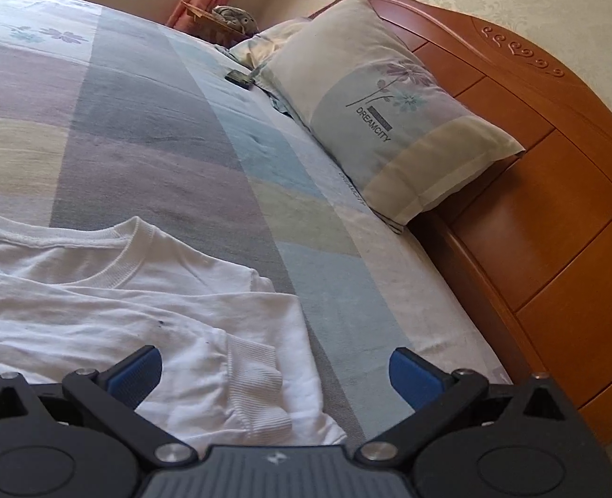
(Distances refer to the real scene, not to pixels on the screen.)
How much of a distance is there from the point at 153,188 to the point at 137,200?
33 millimetres

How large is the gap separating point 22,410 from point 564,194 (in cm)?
88.7

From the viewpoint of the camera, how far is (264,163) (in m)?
0.552

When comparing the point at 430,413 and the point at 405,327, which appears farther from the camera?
the point at 405,327

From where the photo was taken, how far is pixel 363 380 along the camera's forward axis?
331 mm

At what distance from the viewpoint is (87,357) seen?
6.77 inches

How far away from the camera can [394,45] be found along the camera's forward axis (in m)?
0.770

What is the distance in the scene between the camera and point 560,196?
63.2cm

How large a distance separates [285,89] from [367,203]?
0.430 meters

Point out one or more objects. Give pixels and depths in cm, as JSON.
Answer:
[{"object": "headboard", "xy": [561, 213], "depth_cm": 62.2}, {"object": "collar", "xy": [59, 241], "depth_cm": 21.2}]

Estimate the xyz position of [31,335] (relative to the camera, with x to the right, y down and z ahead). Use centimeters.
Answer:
(-16.2, 5.0, 15.6)

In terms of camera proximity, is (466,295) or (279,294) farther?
(466,295)

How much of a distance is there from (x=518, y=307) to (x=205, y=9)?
2.169 meters

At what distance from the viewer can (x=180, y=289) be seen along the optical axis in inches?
10.29

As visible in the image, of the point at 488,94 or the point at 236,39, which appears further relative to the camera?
the point at 236,39

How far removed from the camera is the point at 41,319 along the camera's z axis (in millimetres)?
169

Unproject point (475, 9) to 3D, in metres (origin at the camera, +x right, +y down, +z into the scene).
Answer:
(0.643, -0.885, 0.959)

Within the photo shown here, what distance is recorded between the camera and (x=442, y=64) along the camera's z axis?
92.1 centimetres
